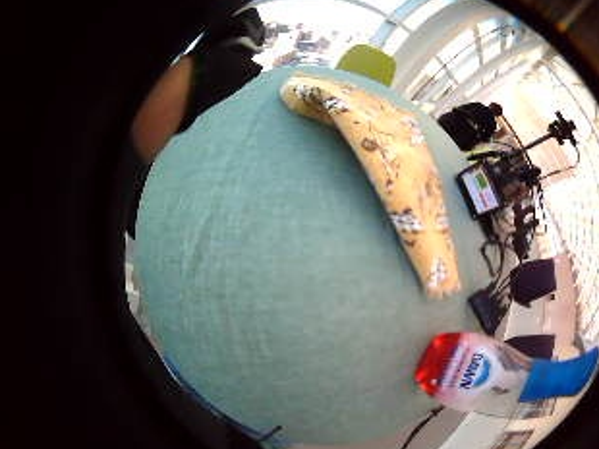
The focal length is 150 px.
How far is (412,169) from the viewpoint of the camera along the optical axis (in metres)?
0.15

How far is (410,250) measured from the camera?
5.51 inches

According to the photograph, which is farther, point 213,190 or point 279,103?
point 279,103

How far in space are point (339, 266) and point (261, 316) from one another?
0.09 metres

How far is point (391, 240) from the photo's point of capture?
161 millimetres

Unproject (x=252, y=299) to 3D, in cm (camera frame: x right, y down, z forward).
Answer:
(-4.9, 7.0, 13.2)

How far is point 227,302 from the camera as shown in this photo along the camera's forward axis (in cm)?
12.9

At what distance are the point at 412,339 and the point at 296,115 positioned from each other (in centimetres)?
39.3

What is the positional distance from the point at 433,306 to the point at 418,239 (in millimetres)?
114

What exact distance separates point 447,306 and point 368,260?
168 mm

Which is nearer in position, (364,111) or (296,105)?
(364,111)

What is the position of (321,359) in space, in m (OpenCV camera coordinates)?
(0.013, 0.137, 0.113)

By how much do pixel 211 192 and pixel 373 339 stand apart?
0.25 metres

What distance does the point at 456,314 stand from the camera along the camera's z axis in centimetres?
11.6

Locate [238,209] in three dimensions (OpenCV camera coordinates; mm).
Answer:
(-68, -16, 161)

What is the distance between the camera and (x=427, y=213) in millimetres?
139

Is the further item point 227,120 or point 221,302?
point 227,120

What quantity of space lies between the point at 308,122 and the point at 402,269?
0.27 metres

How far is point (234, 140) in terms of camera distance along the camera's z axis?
19.3 centimetres

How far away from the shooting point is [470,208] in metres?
0.20

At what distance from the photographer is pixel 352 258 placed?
15.2 cm
